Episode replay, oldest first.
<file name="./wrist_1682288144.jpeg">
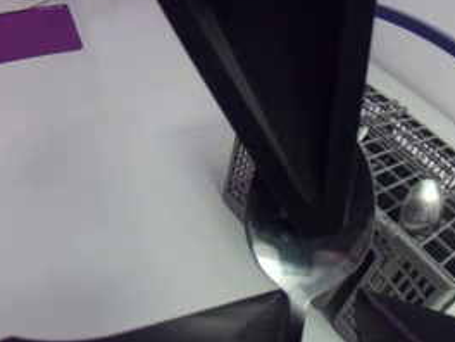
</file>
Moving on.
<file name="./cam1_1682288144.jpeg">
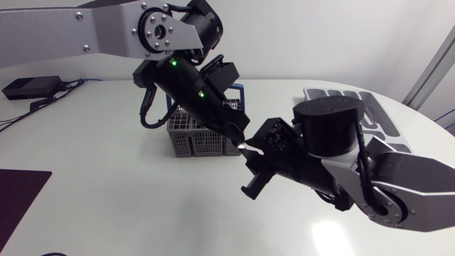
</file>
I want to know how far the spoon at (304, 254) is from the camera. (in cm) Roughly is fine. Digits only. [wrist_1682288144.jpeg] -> 10
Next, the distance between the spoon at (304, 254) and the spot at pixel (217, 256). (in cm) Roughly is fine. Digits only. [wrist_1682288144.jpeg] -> 24
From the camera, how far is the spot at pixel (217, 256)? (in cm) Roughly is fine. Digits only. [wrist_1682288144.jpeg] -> 33
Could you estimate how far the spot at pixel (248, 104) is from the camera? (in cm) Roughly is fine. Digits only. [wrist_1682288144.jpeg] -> 8
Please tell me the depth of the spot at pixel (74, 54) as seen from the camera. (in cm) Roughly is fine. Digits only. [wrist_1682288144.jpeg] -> 57
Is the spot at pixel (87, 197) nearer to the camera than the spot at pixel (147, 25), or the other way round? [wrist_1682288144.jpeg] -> spot at pixel (87, 197)
